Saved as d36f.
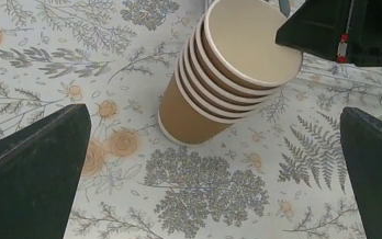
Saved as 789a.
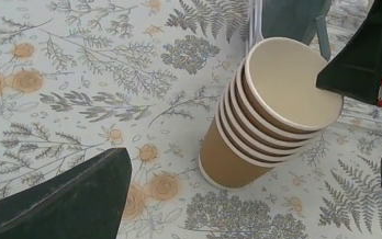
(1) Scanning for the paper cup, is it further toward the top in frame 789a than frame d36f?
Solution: No.
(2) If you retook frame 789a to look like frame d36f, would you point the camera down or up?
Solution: Down.
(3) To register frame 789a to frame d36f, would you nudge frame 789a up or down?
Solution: Up.
